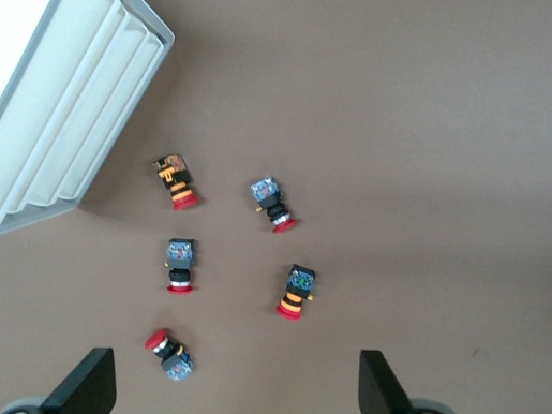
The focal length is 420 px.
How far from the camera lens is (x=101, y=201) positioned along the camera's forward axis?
60.9cm

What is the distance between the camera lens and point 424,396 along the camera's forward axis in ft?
2.18

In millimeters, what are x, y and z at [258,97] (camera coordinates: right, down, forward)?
(-25, -155, 591)

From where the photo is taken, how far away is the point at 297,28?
578 millimetres

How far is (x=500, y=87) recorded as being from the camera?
594 millimetres

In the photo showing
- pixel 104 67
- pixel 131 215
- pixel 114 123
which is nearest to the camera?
pixel 104 67

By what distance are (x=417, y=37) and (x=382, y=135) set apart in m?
0.14

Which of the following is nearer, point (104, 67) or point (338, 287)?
point (104, 67)

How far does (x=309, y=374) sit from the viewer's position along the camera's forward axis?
65.5cm

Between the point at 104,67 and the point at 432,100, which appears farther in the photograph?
the point at 432,100

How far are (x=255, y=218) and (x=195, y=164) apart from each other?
11.8 centimetres

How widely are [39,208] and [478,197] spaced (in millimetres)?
600

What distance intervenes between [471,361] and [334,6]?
0.57 meters

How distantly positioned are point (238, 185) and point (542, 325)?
0.52 metres

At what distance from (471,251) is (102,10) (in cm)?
57.2

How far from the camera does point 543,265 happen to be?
0.63 m

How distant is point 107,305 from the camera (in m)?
0.63

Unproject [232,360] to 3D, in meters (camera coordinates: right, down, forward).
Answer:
(-0.070, 0.244, 0.650)

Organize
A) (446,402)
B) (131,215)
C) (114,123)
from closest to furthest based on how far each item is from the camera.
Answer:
(114,123)
(131,215)
(446,402)

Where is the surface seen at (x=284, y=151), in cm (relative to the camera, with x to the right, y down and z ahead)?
(1.2, -7.9, 60.3)

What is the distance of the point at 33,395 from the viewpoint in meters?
0.66

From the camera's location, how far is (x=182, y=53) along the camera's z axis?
58.0 centimetres

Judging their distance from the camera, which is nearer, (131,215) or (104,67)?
(104,67)
